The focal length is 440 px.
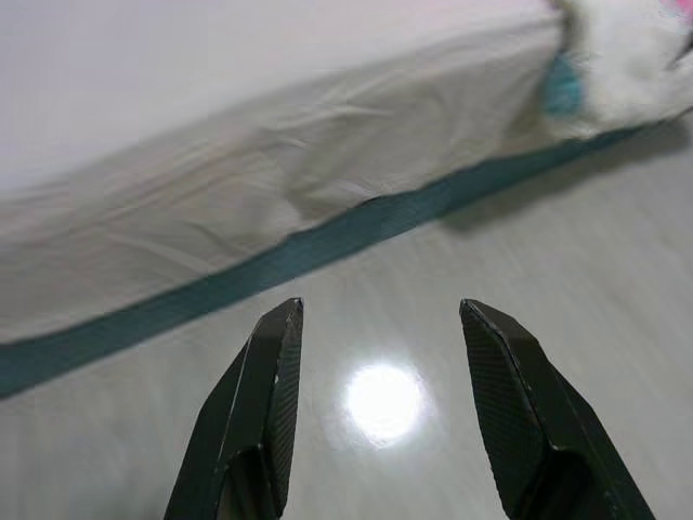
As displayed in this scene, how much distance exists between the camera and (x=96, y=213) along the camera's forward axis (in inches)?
17.76

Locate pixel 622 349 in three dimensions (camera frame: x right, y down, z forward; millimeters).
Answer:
(519, 179, 818)

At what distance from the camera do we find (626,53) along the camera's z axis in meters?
0.55

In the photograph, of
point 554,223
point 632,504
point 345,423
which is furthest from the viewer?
point 554,223

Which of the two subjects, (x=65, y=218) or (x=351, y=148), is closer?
(x=65, y=218)

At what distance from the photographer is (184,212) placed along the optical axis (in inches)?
19.84

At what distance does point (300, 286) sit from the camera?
800 mm

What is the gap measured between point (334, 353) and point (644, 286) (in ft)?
2.05

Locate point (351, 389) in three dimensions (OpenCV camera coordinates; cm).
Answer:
(0.6, 22.5, 72.6)

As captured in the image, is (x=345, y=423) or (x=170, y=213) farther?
(x=345, y=423)

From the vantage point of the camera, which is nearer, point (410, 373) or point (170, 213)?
point (170, 213)

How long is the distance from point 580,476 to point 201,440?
5.9cm

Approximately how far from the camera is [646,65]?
570 mm

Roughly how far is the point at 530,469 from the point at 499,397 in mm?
15

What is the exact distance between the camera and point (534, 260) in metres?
0.87

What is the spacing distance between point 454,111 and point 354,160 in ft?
0.49

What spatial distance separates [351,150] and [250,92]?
0.15 metres

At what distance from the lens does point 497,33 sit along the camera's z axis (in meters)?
0.52

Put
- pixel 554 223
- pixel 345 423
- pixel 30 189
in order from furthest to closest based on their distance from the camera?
1. pixel 554 223
2. pixel 345 423
3. pixel 30 189

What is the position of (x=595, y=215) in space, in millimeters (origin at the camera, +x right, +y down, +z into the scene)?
(512, -82, 898)

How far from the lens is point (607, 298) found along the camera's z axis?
0.84 m

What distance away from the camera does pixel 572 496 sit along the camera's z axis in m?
0.07

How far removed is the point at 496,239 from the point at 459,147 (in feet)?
0.95
